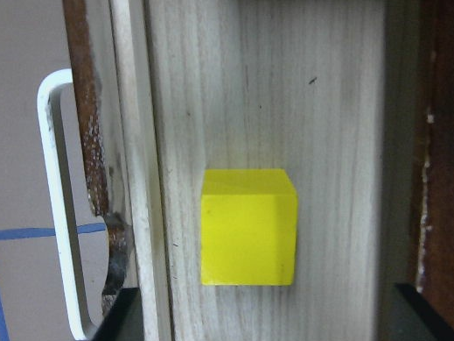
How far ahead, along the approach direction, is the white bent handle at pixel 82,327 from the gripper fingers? 70 mm.
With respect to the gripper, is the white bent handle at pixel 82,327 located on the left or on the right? Left.
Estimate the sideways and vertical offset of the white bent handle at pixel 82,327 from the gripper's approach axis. Left: 100 mm, then down: 55 mm.
